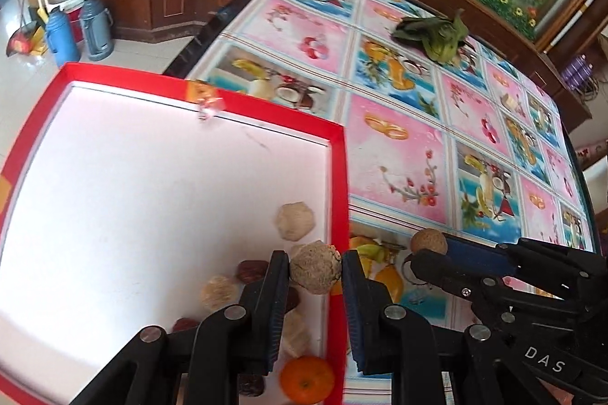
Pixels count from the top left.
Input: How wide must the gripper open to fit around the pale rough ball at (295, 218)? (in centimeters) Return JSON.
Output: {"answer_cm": 2.7}
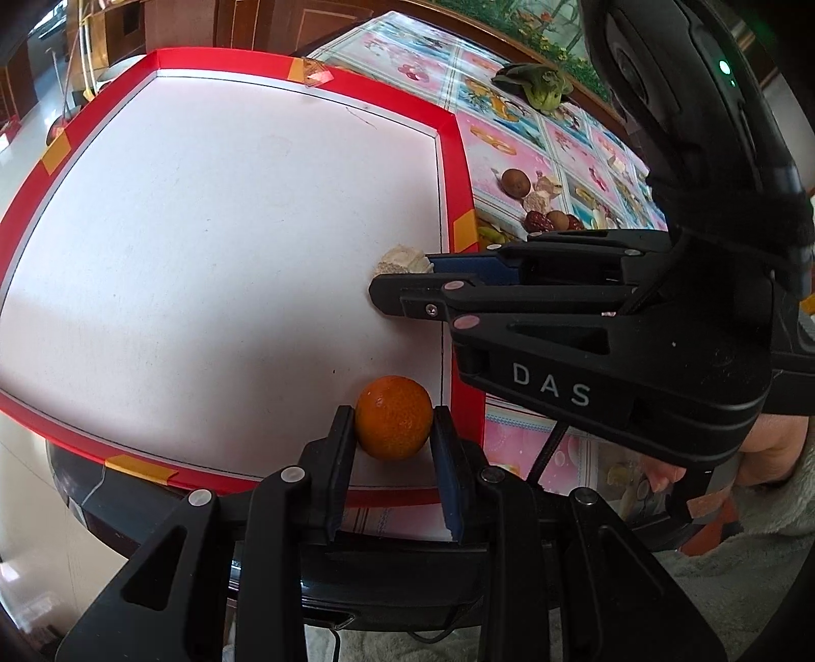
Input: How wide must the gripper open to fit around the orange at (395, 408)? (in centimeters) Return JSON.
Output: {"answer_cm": 2.8}
